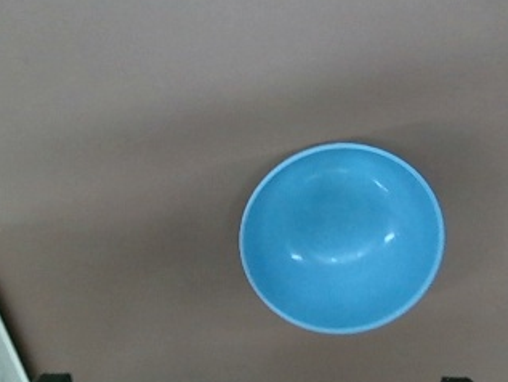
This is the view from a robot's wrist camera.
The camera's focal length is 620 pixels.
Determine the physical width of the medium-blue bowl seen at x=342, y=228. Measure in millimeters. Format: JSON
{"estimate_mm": 135}
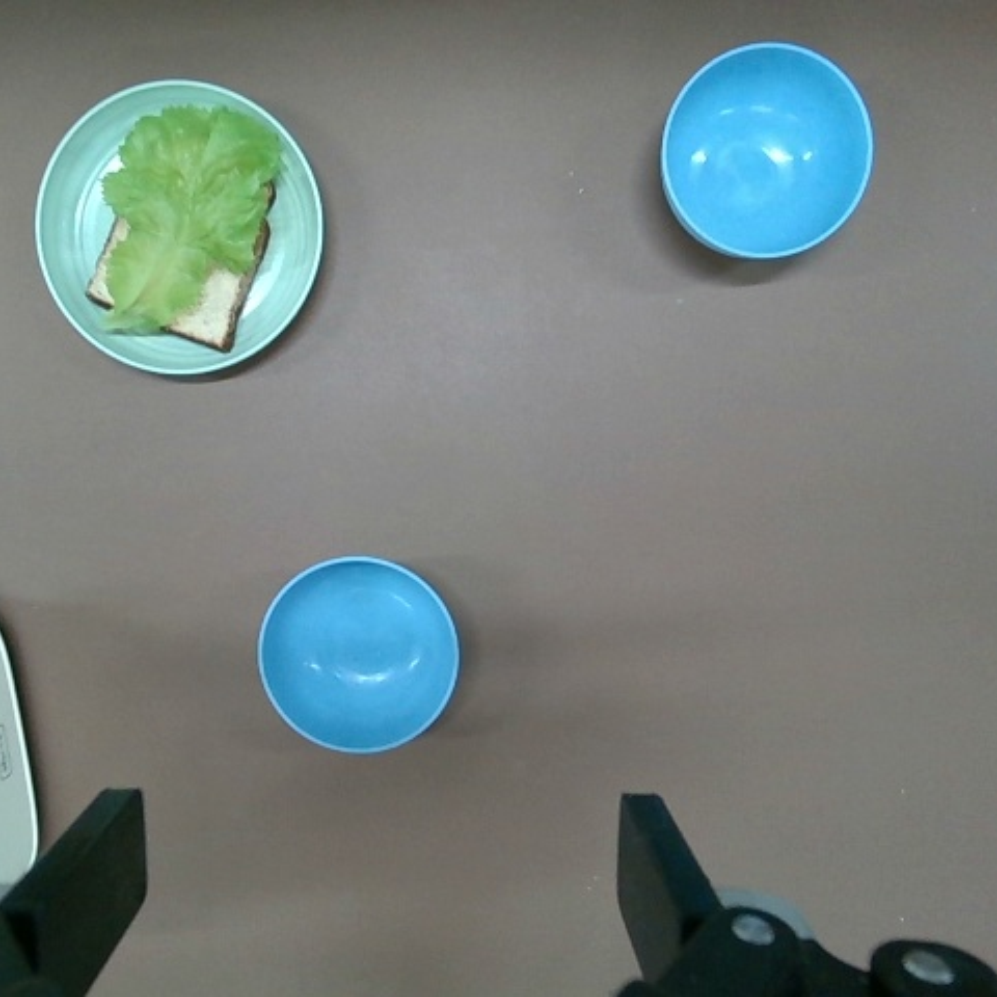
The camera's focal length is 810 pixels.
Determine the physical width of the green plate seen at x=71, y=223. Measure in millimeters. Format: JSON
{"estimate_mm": 198}
